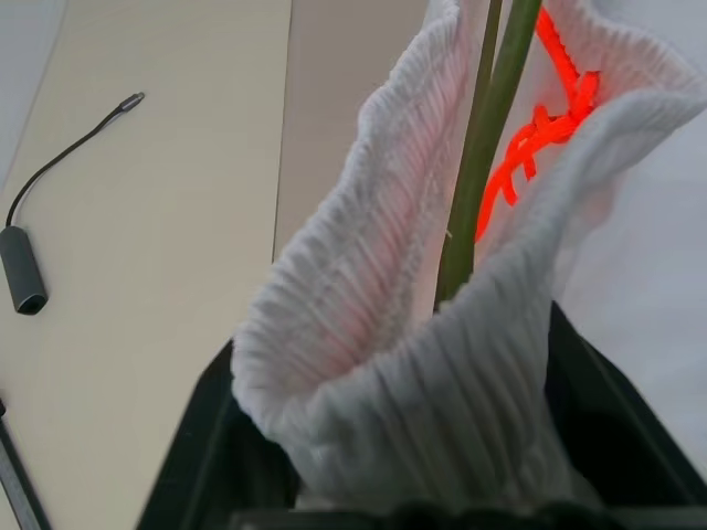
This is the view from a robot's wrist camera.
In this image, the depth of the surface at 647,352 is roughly 6.5 in.
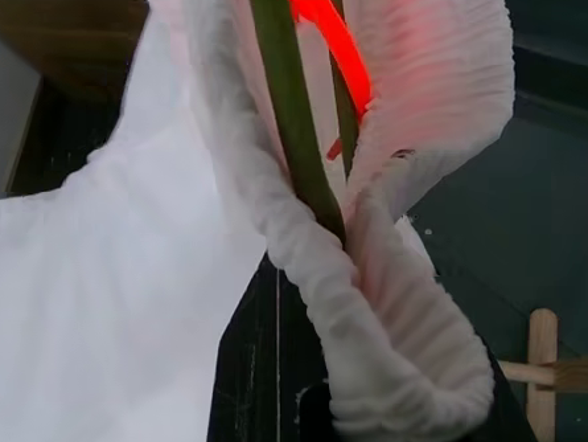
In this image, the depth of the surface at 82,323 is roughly 9.4 in.
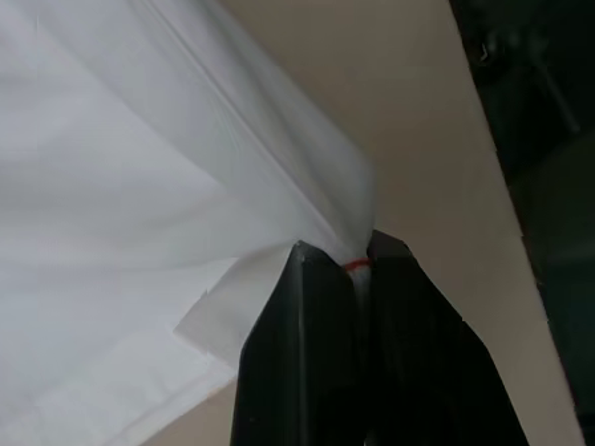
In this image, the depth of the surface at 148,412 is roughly 6.4 in.
